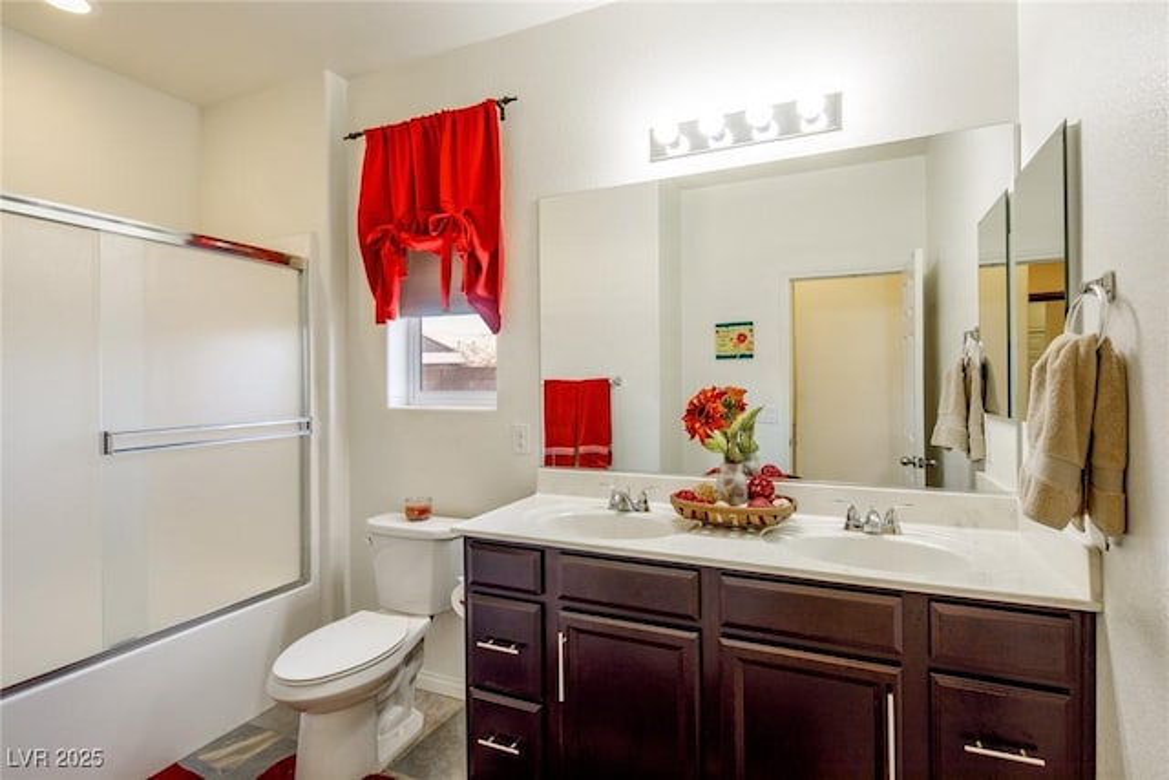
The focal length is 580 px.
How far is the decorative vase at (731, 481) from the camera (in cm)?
180.4
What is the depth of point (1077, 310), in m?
1.08
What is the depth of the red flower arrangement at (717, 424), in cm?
188.5
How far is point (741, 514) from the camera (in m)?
1.69
